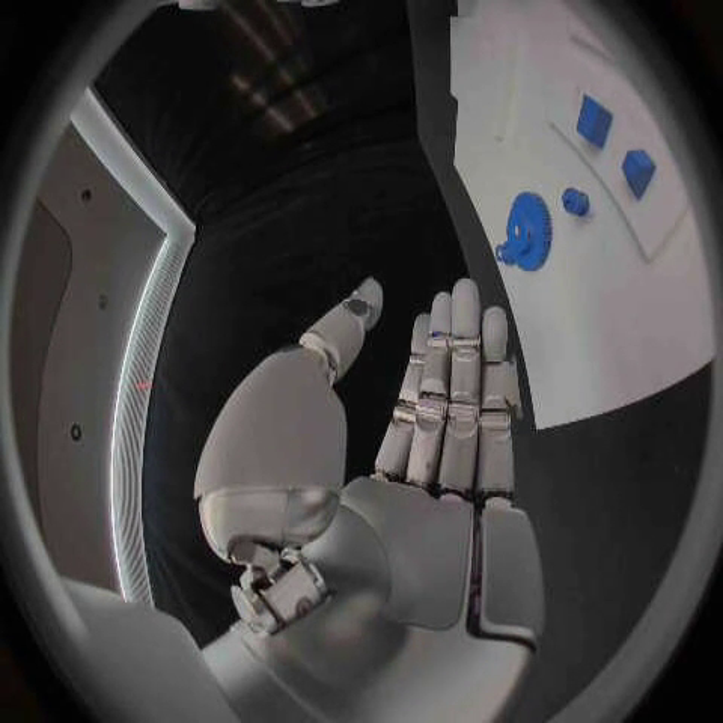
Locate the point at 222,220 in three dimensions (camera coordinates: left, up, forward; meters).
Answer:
(1.003, 0.791, 1.095)

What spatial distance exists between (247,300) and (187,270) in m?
0.858

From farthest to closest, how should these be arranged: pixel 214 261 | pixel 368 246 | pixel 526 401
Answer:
1. pixel 214 261
2. pixel 368 246
3. pixel 526 401

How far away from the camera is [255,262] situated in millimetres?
862

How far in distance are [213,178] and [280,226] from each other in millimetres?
746

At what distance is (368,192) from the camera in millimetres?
768

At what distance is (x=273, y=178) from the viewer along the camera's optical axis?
1008 mm

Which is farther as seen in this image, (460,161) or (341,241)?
(341,241)

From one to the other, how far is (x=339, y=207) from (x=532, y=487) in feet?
3.143

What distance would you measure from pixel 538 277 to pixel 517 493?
0.817 feet

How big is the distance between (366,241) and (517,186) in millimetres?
620

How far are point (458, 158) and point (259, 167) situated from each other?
1245 millimetres

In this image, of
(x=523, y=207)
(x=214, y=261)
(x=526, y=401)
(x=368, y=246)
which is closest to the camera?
(x=523, y=207)

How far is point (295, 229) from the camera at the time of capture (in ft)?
2.750

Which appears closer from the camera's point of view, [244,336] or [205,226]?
[244,336]

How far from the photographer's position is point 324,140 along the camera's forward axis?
0.848m

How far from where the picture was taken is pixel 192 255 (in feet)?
3.670

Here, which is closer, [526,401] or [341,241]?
[526,401]

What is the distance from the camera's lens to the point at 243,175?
0.961m

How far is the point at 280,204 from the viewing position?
0.924 meters

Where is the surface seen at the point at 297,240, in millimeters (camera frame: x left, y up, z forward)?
(301, 430, 818)

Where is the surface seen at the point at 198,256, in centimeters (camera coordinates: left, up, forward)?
(117.2, 58.8, 107.6)

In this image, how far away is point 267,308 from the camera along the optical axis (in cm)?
76.4
